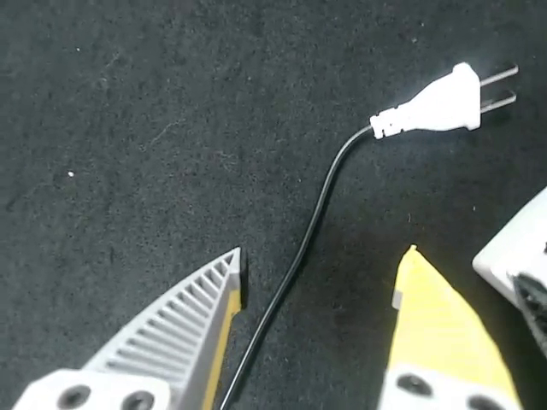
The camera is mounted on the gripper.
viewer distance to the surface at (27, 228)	172mm
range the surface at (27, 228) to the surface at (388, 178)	157mm
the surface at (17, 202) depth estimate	173mm
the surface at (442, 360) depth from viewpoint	81mm
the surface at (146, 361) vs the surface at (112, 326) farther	the surface at (112, 326)
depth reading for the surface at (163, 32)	173mm
